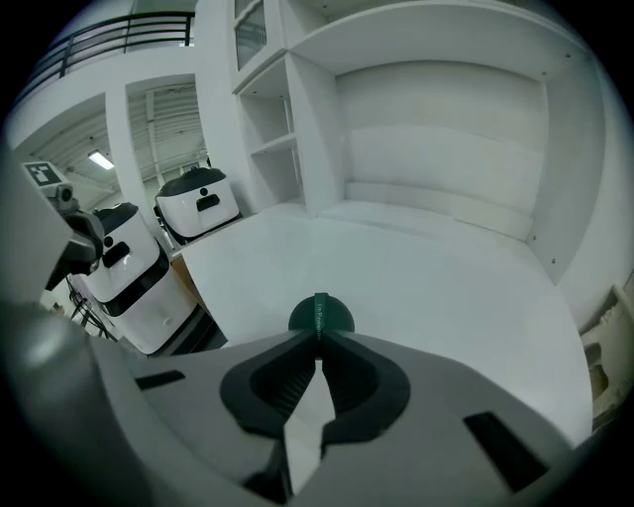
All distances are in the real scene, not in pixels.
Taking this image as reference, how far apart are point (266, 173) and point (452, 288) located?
2.290ft

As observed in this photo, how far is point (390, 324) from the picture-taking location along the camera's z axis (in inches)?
6.28

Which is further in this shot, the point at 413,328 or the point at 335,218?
the point at 335,218

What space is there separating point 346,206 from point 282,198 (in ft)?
1.071

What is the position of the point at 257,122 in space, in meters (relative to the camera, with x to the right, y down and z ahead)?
(-0.240, -0.527, 0.453)

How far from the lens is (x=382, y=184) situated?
1.591 feet

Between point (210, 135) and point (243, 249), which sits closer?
point (243, 249)

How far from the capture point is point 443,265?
0.223 metres

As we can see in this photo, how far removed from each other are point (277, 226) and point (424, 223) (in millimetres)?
432

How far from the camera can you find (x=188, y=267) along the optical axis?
0.318m

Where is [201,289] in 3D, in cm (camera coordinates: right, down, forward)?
(-22.6, 6.7, 24.5)

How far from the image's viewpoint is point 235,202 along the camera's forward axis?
1043 mm

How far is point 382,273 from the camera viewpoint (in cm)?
23.2

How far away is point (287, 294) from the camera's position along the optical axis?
0.220 m

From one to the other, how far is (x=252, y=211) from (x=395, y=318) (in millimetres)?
1268

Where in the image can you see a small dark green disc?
(320,316)

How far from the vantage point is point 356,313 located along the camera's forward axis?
180 mm
